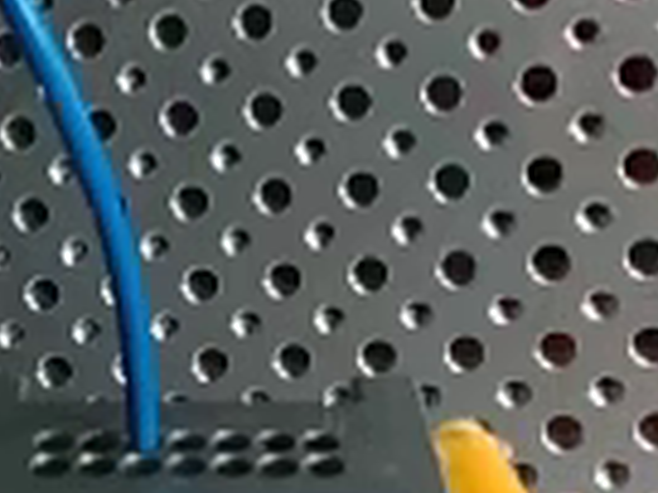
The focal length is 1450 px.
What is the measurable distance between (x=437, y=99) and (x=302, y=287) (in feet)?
0.175

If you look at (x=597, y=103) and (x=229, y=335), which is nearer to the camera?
(x=597, y=103)

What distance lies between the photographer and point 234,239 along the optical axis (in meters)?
0.343

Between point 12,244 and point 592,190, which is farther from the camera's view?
point 12,244

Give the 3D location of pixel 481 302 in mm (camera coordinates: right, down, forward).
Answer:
(34, 13, 335)

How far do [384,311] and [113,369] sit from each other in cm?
6.9

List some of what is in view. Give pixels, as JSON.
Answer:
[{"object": "connector", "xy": [181, 461]}, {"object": "blue cable", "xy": [65, 99]}]

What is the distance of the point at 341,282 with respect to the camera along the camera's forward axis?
1.112 feet

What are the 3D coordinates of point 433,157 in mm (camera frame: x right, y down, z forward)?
(23, -20, 329)

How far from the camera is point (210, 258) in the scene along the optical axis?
1.121 ft

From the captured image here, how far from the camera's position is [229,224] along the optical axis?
0.339 meters

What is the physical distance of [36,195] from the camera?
34.4 centimetres

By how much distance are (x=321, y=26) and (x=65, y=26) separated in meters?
0.060

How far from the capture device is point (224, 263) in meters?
0.342

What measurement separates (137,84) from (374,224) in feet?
0.211

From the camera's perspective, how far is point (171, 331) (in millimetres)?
350

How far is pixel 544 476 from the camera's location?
0.343 metres
